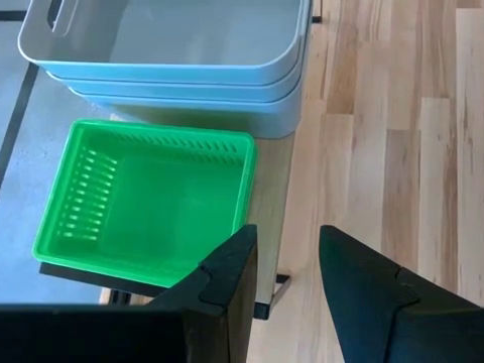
Prompt: How far are the gripper fingertips from the green basket at (x=148, y=203) (mm)?
Response: Approx. 228 millimetres.

Prompt: Using the camera on the wrist, should the hand be nudged up or down to point right at the white bin at (x=223, y=41)?
Response: Up.

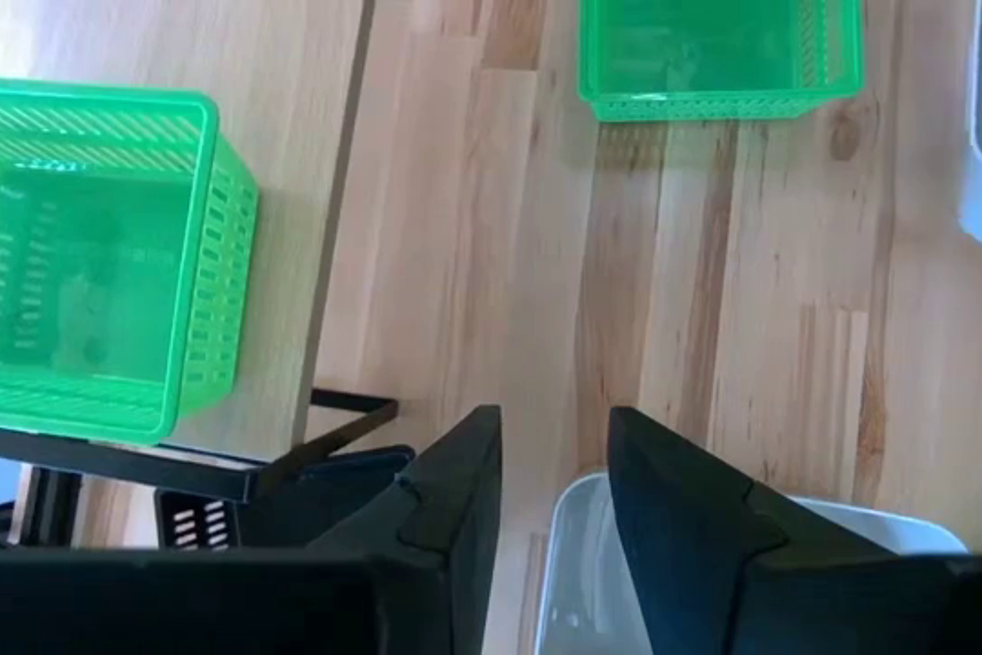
Prompt: How far are the gripper fingertips from the green basket at (x=93, y=188) (mm)?
Response: Approx. 247 millimetres.

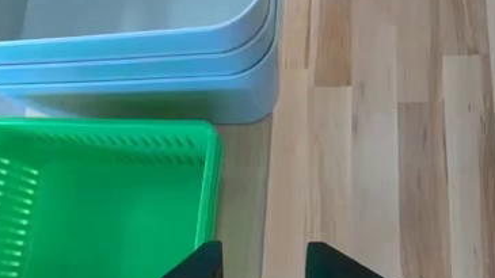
Prompt: How far are the gripper fingertips from the green basket at (x=86, y=209) (mm)?
Response: Approx. 231 millimetres.

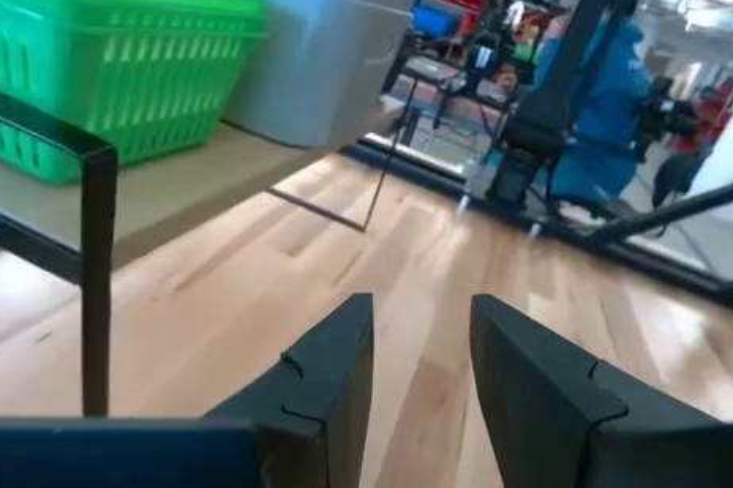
Prompt: How far are the gripper fingertips from the green basket at (x=105, y=35) (mm)?
Response: Approx. 123 millimetres.

